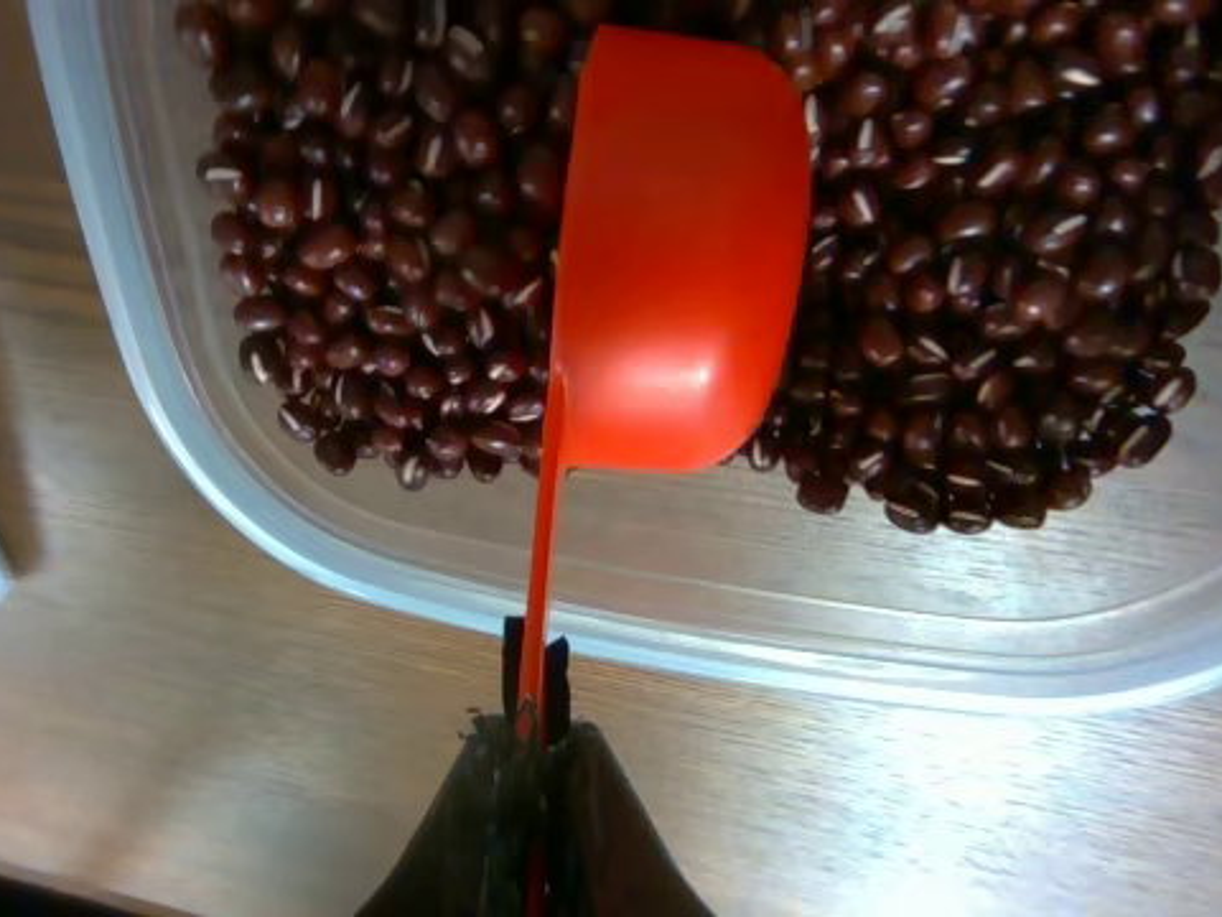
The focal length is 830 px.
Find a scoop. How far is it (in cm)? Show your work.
Pixel: (691, 156)
Edge pixels: (551, 366), (770, 394)
Size in pixels = sqrt((770 - 551)**2 + (394 - 366)**2) = 221 px
Actual size ~ 2.6 cm
Depth = focal length * actual size / size in pixels = 830 * 2.6 / 221 = 9.8 cm
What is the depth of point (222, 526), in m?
0.236
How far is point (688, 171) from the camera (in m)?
0.090
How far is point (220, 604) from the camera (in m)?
0.255
